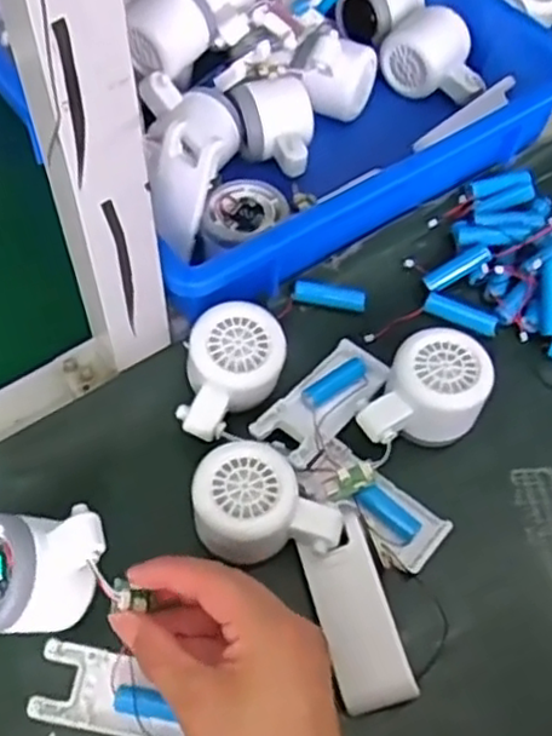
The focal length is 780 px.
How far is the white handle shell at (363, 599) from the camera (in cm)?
42.2
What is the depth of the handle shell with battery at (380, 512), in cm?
45.1
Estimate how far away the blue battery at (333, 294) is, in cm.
53.2
